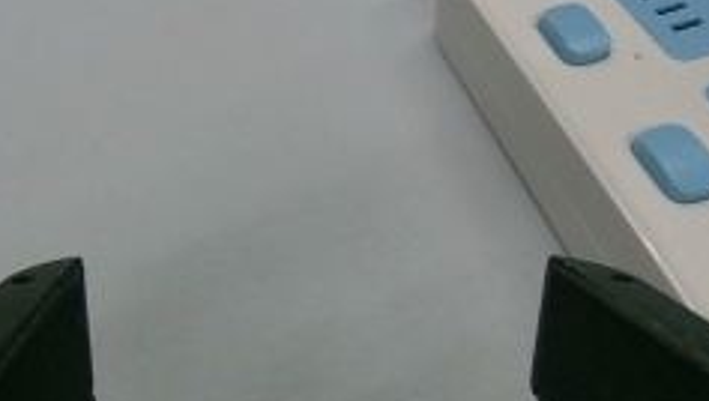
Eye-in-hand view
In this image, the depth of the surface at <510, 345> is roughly 0.15 m.
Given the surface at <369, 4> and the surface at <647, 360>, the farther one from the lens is the surface at <369, 4>.
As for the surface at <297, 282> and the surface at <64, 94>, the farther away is the surface at <64, 94>.
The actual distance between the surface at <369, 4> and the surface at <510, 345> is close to 0.12 m.
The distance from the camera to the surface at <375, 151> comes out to 0.18 m.
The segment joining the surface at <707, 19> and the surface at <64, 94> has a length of 0.18 m.
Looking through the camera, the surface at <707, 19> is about 0.17 m away.
